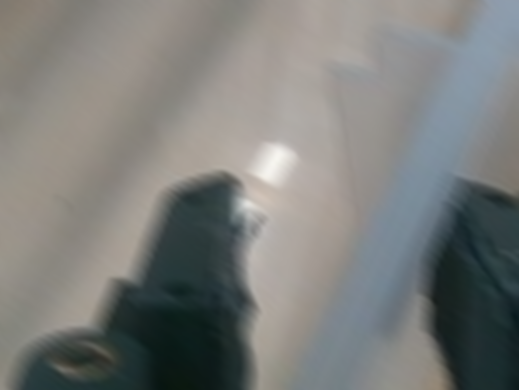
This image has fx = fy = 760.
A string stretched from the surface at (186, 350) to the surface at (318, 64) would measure 168 mm.
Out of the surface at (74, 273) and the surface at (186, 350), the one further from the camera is the surface at (74, 273).
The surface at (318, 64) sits 237 mm from the camera.
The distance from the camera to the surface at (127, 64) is 251 mm.
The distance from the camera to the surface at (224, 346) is 83 mm.
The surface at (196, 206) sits 104 mm from the camera.
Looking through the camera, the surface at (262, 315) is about 190 mm away.
